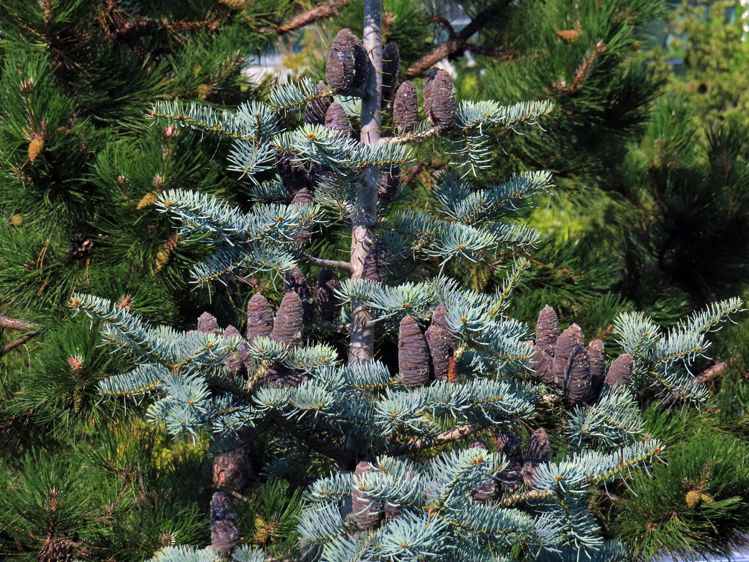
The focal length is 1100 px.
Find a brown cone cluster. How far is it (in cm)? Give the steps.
Location: (573, 361)
Edge pixels: (535, 336), (628, 383)
Apparent size = √((628 - 535)² + (383 - 336)²) = 104 px
Real size ≈ 14.0 cm
Depth = focal length × real size / apparent size = 1100 × 14.0 / 104 = 148.1 cm
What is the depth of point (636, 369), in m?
1.516
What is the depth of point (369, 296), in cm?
146.7
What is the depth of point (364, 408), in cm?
145.6
